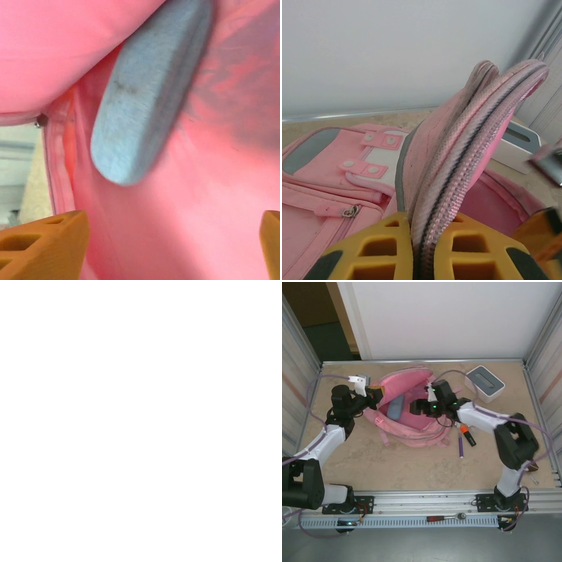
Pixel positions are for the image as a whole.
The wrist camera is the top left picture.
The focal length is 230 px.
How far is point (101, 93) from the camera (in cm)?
22.3
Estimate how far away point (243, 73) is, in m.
0.147
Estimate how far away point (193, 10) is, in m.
0.153
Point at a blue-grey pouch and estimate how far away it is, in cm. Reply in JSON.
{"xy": [152, 87], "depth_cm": 15.9}
